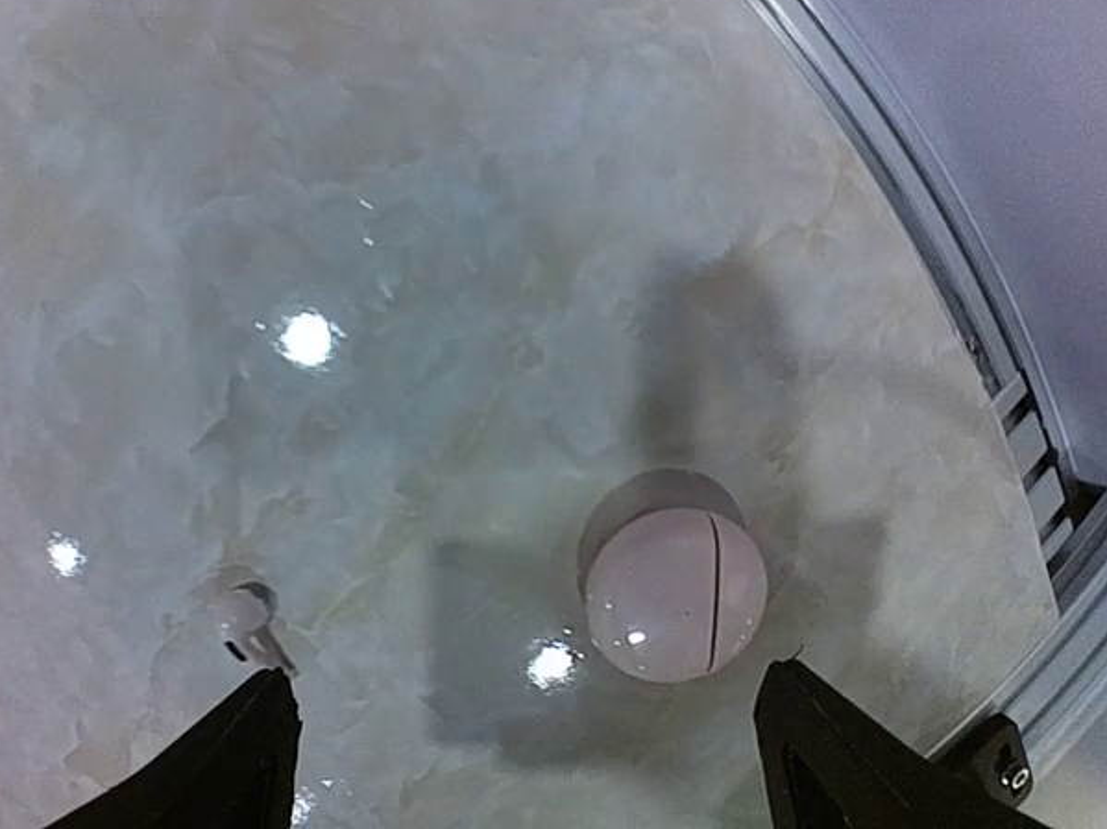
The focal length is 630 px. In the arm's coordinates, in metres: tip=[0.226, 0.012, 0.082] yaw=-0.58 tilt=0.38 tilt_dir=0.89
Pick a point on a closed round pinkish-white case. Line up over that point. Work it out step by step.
Closed round pinkish-white case: pixel (675, 593)
Going straight down, the gripper lands at: (513, 562)
Gap right in the picture: about 0.042 m
Gap up in the picture: about -0.006 m
Picture right, in the arm's axes = (cos(yaw), sin(yaw)) = (cos(-0.58), sin(-0.58)) = (0.836, -0.548)
Picture up, in the arm's axes = (-sin(yaw), cos(yaw)) = (0.548, 0.836)
Move = gap right * picture right + gap up * picture up = 0.042 * (0.836, -0.548) + (-0.006) * (0.548, 0.836) = (0.032, -0.028) m
Target = tip + move = (0.226, 0.012) + (0.032, -0.028) = (0.258, -0.016) m
Distance to move = sqrt(0.032^2 + (-0.028)^2) = 0.043 m
Lined up before moving (within 0.02 m)? 0.043 >= 0.02, so no
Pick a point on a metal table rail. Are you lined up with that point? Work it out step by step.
Metal table rail: pixel (961, 296)
Going straight down, the gripper lands at: (513, 562)
Gap right in the picture: about 0.151 m
Gap up in the picture: about 0.075 m
Picture right, in the arm's axes = (cos(yaw), sin(yaw)) = (cos(-0.58), sin(-0.58)) = (0.836, -0.548)
Picture up, in the arm's axes = (-sin(yaw), cos(yaw)) = (0.548, 0.836)
Move = gap right * picture right + gap up * picture up = 0.151 * (0.836, -0.548) + 0.075 * (0.548, 0.836) = (0.167, -0.020) m
Target = tip + move = (0.226, 0.012) + (0.167, -0.020) = (0.393, -0.008) m
Distance to move = sqrt(0.167^2 + (-0.020)^2) = 0.168 m
Lined up (within 0.02 m)? 0.168 >= 0.02, so no
